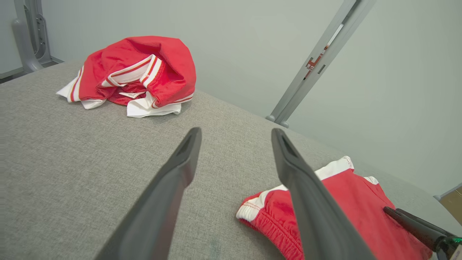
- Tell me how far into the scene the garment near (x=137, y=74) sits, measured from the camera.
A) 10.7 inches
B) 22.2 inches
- A
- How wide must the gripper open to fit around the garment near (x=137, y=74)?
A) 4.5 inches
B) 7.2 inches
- B
